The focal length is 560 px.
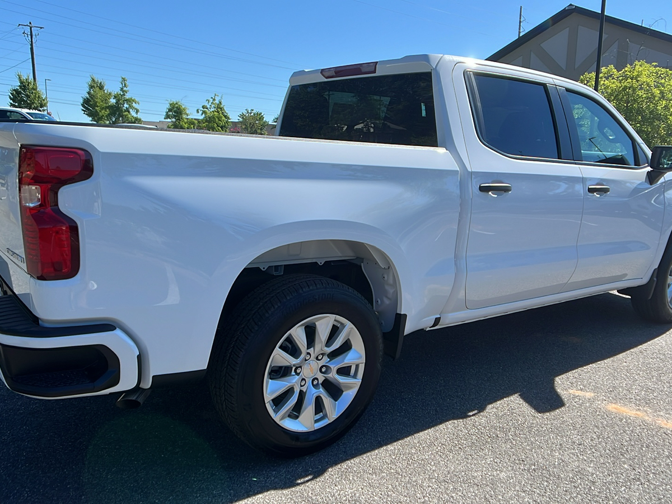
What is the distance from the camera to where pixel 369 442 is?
2.80 meters

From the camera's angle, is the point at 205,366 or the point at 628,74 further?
the point at 628,74

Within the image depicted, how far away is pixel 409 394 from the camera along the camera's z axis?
3.32 m

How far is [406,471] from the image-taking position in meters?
2.55

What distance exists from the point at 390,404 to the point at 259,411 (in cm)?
105

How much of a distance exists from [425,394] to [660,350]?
6.73 feet

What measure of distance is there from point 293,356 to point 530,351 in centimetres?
222

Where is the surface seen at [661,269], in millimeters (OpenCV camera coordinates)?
(2644, 139, 4522)

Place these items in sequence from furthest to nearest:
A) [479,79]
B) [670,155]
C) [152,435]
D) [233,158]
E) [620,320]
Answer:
[620,320]
[670,155]
[479,79]
[152,435]
[233,158]

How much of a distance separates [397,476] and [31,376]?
1.56m

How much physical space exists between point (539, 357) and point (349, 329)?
1.96 m

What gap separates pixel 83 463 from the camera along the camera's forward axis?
8.21 ft

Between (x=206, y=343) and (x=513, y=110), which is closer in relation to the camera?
(x=206, y=343)

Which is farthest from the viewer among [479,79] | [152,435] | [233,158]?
[479,79]

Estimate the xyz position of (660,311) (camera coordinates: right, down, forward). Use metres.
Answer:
(2.70, 0.50, 4.63)

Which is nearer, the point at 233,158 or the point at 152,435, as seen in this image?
the point at 233,158

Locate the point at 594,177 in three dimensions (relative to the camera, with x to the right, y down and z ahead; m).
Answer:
(1.72, -0.50, 3.72)

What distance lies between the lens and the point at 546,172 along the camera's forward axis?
3.40m

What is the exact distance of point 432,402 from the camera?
10.6 ft

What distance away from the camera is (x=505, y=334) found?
4442 mm

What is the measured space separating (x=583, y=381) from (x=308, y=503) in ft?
6.98

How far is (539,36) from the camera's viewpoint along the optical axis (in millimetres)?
33066

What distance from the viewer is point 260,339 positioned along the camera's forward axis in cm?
233
